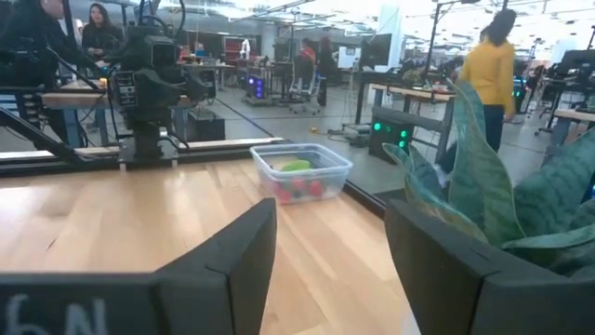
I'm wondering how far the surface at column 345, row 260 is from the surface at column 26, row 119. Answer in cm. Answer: My estimate is 233 centimeters.
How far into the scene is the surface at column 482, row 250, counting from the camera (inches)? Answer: It's roughly 3 inches from the lens.
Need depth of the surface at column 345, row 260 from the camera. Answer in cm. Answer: About 43 centimeters.
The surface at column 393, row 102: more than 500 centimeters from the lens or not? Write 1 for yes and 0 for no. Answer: 0
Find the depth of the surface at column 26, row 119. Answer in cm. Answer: Its depth is about 188 centimeters.
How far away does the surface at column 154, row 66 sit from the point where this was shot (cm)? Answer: Depth: 55 centimeters.
